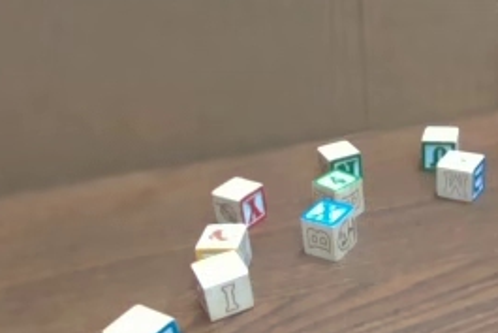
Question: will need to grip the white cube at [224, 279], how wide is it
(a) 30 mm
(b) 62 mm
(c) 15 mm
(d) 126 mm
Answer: a

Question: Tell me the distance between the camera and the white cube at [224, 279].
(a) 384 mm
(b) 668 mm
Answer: a

